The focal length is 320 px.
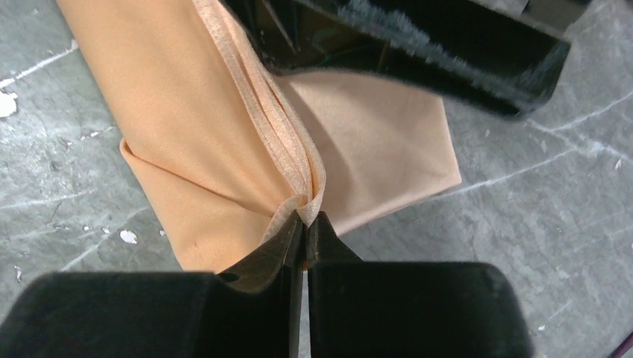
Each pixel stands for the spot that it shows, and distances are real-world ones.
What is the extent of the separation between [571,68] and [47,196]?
33.9cm

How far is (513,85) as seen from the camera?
0.071 meters

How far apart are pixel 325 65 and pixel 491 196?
6.60 inches

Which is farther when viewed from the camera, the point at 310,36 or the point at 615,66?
the point at 615,66

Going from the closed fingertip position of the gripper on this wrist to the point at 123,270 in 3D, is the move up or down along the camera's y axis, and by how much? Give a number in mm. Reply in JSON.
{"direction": "down", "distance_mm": 28}

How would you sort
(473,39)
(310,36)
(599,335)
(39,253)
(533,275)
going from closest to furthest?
(473,39) → (310,36) → (39,253) → (533,275) → (599,335)

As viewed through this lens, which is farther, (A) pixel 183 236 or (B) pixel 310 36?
(A) pixel 183 236

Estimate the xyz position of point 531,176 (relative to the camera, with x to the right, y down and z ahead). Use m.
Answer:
(0.154, -0.001, 0.237)

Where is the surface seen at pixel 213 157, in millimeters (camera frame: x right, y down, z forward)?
(-53, -10, 156)

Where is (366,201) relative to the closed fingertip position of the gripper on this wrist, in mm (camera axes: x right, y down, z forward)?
(31, -4, 42)

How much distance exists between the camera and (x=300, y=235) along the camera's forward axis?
0.116m

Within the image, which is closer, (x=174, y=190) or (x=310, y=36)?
(x=310, y=36)

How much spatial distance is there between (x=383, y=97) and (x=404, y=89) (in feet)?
0.050

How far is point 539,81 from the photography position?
2.78 inches

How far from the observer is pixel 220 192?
0.523 feet

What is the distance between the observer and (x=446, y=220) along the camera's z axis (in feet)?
0.711

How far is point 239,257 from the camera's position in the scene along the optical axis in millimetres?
162

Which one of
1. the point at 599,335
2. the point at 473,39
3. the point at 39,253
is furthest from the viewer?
the point at 599,335

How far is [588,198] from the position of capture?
0.845 ft

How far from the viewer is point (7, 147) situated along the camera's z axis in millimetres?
141

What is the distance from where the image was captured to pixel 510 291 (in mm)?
33

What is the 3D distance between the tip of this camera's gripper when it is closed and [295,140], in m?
0.037

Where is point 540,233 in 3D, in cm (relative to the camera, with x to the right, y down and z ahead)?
(16.6, 4.2, 24.5)

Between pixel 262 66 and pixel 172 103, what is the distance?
0.151 feet

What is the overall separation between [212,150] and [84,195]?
0.063 meters

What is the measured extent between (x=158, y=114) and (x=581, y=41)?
11.62 inches

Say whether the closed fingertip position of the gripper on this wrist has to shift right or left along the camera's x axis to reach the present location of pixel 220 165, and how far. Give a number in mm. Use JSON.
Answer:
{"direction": "left", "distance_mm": 44}
